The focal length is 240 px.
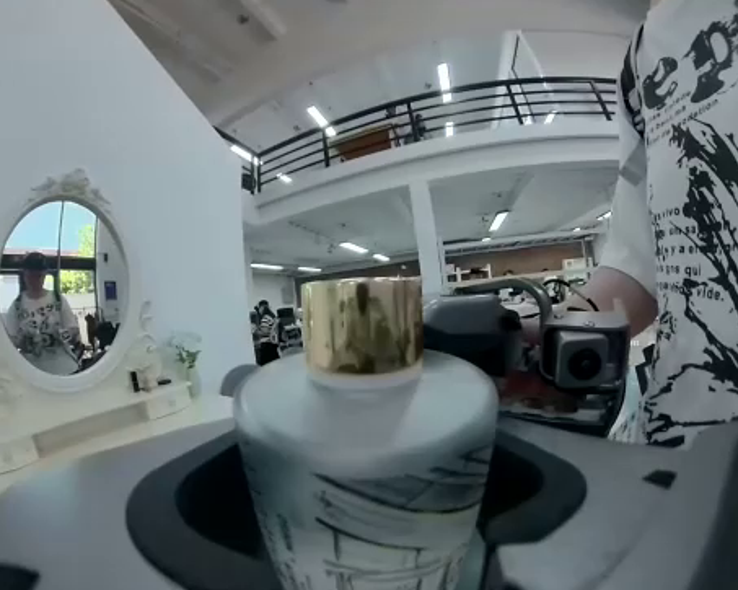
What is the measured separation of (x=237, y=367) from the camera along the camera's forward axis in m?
1.148

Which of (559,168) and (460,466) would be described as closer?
(460,466)

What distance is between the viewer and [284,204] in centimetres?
345.7

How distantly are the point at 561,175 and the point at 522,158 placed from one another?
2.742ft

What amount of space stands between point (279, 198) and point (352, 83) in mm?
2061

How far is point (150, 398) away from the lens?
0.614 metres

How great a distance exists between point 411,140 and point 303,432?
3933 millimetres

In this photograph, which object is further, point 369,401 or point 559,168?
point 559,168

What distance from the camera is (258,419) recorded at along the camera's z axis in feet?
0.225

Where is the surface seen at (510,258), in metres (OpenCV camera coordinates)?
(3.110, -0.804, 4.960)

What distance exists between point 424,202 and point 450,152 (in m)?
0.752

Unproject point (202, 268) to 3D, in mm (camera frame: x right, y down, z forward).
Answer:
(-800, -130, 1049)

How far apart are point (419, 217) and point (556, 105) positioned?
9.367ft

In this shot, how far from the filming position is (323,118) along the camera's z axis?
3.525 meters

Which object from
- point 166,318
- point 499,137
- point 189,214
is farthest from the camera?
point 499,137

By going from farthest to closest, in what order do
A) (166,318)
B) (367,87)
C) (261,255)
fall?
(261,255), (367,87), (166,318)

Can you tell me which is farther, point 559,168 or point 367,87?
point 367,87

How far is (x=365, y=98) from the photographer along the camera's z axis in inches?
127.34

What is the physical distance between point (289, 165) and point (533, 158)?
357.1 centimetres

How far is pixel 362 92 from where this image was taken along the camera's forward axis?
312.2cm

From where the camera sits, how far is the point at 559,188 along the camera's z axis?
310.2 cm

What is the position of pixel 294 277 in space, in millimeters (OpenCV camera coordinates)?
(-1687, -386, 5389)

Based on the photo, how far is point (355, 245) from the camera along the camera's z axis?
4922 millimetres
